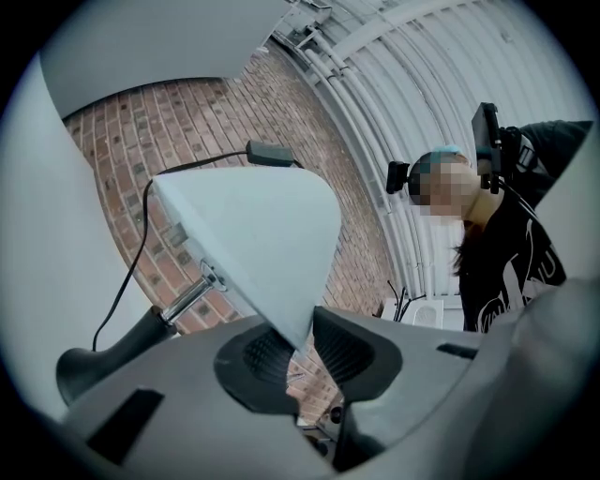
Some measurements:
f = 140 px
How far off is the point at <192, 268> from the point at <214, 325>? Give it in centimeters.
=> 21.3 centimeters
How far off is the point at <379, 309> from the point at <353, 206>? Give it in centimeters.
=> 107.6 centimeters
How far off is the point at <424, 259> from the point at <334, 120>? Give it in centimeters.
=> 189.1 centimeters
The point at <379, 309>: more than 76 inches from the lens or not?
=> no
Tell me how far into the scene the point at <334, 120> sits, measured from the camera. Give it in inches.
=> 49.3 inches
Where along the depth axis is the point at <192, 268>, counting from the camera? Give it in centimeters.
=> 39.6 centimeters
